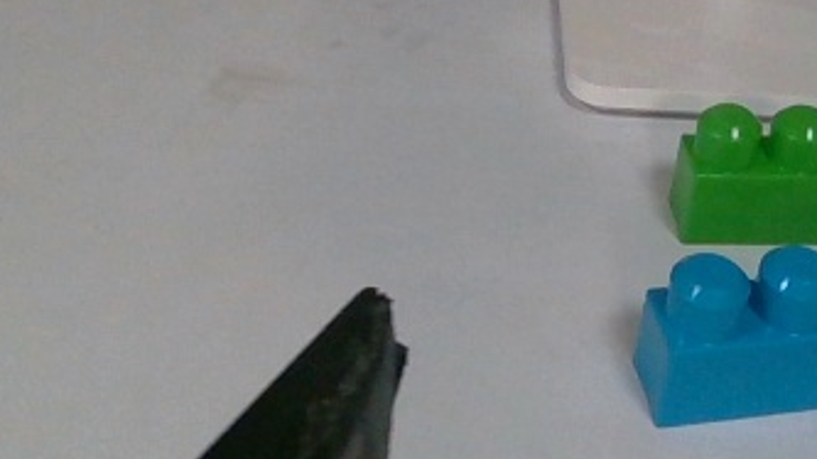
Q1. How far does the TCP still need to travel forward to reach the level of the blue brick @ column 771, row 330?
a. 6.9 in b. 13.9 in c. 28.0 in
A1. a. 6.9 in

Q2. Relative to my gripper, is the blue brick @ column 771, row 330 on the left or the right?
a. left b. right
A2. b. right

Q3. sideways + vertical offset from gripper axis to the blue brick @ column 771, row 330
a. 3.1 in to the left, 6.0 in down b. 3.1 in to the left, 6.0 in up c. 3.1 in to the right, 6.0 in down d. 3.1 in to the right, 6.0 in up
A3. c. 3.1 in to the right, 6.0 in down

